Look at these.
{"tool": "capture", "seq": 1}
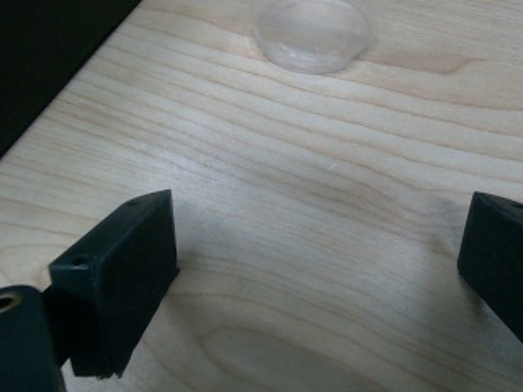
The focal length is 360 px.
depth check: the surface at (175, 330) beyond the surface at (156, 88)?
no
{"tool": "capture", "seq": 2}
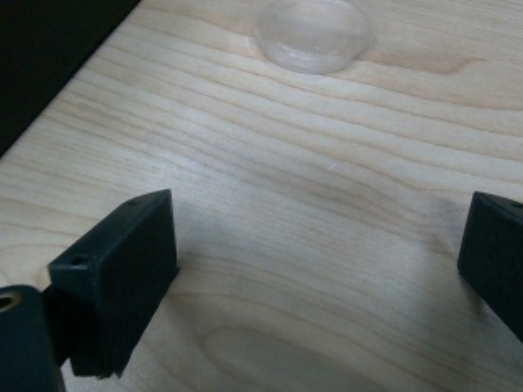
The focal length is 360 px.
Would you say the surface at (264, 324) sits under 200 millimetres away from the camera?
yes
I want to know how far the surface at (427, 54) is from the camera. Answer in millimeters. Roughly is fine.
around 135 millimetres
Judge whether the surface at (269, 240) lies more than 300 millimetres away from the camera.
no
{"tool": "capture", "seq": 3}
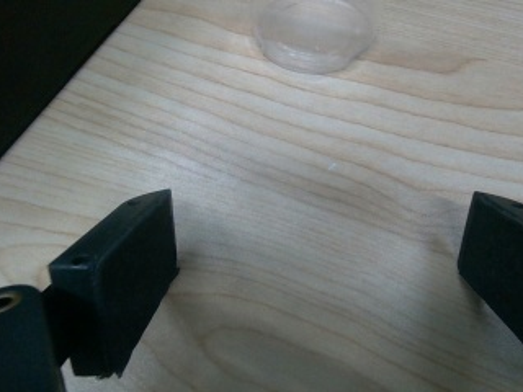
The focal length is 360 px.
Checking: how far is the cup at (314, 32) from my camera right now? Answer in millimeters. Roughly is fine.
around 143 millimetres
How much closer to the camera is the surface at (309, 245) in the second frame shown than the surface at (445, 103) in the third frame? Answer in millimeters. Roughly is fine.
21 millimetres
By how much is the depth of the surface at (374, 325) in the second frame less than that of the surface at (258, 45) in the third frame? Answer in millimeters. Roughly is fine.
50 millimetres
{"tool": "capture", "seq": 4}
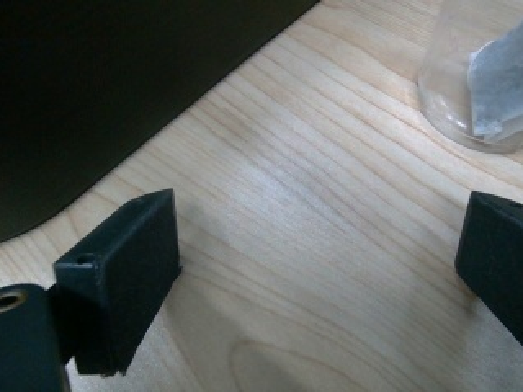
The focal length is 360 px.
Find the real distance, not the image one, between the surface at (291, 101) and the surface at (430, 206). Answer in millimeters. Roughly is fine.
around 60 millimetres
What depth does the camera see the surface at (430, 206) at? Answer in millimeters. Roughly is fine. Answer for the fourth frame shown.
around 107 millimetres
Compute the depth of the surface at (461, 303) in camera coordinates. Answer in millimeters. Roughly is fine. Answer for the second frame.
around 93 millimetres
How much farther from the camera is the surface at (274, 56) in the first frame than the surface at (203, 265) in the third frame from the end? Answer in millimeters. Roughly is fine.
36 millimetres
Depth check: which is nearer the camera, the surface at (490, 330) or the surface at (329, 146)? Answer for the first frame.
the surface at (490, 330)
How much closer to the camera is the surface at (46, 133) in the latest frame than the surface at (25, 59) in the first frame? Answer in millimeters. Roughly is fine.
27 millimetres
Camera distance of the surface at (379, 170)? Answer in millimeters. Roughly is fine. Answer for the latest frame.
around 113 millimetres
